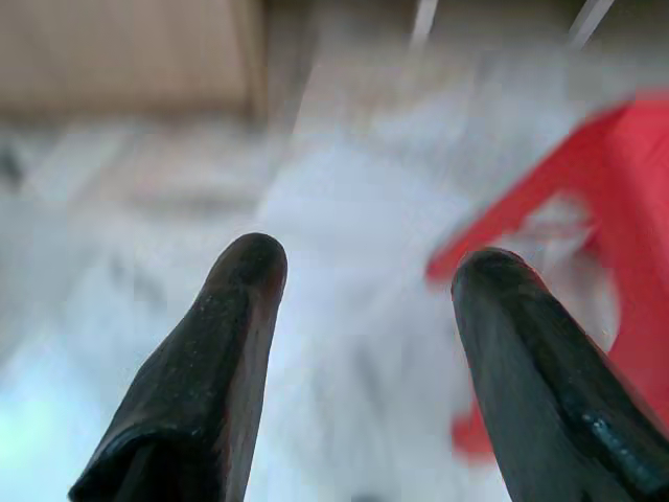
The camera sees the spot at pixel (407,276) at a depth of 76.9 centimetres.
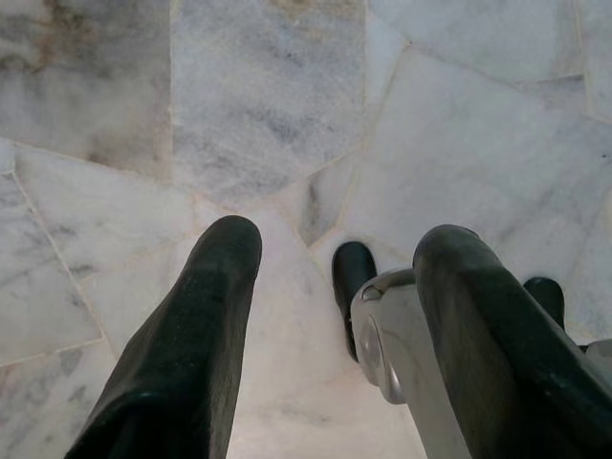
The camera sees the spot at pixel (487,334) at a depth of 6.5 centimetres.
